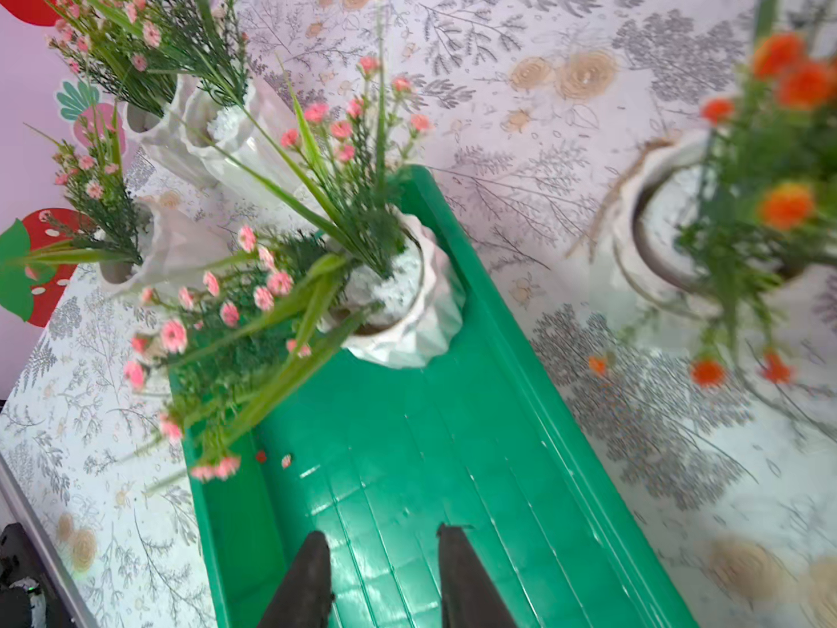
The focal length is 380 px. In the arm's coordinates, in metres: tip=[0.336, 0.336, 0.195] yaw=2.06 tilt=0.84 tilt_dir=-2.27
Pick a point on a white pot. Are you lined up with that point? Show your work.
White pot: pixel (154, 132)
Where the gripper would land if lowered straight down: (486, 498)
Error right in the image ≈ -0.266 m
Error up in the image ≈ 0.291 m
Image right, in the arm's axes = (cos(yaw), sin(yaw)) = (cos(2.06), sin(2.06)) = (-0.470, 0.883)
Image up, in the arm's axes = (-sin(yaw), cos(yaw)) = (-0.883, -0.470)
Move = error right × image right + error up × image up = -0.266 × (-0.470, 0.883) + 0.291 × (-0.883, -0.470) = (-0.132, -0.372) m
New position = tip + move = (0.336, 0.336) + (-0.132, -0.372) = (0.204, -0.036) m
Distance to move = √((-0.132)² + (-0.372)²) = 0.395 m
Lined up (within 0.02 m)? 0.395 ≥ 0.02, so no
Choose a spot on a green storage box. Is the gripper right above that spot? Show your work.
Green storage box: pixel (454, 441)
Where the gripper would land if lowered straight down: (486, 498)
Error right in the image ≈ -0.019 m
Error up in the image ≈ 0.035 m
Image right, in the arm's axes = (cos(yaw), sin(yaw)) = (cos(2.06), sin(2.06)) = (-0.470, 0.883)
Image up, in the arm's axes = (-sin(yaw), cos(yaw)) = (-0.883, -0.470)
Move = error right × image right + error up × image up = -0.019 × (-0.470, 0.883) + 0.035 × (-0.883, -0.470) = (-0.022, -0.033) m
New position = tip + move = (0.336, 0.336) + (-0.022, -0.033) = (0.314, 0.303) m
Distance to move = √((-0.022)² + (-0.033)²) = 0.040 m
Lined up (within 0.02 m)? 0.040 ≥ 0.02, so no
